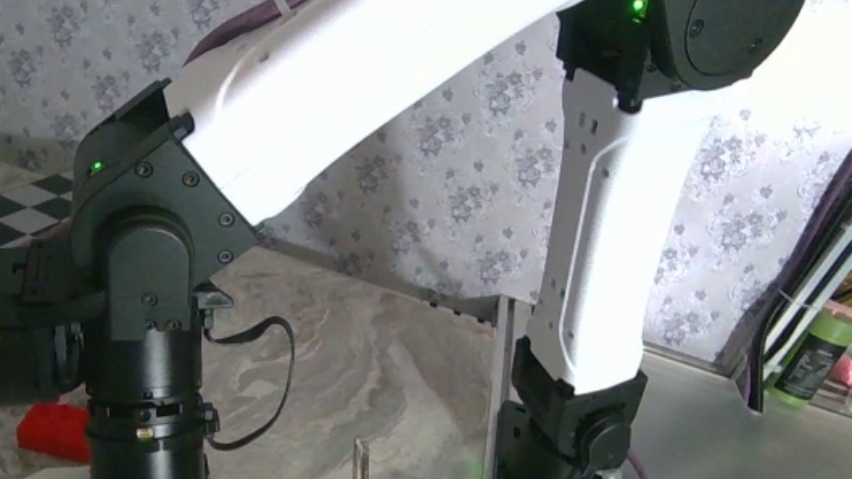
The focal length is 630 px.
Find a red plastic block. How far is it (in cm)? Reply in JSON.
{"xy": [52, 429], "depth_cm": 44.0}
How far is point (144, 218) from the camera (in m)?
0.239
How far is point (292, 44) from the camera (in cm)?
23.3
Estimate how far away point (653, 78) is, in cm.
28.1
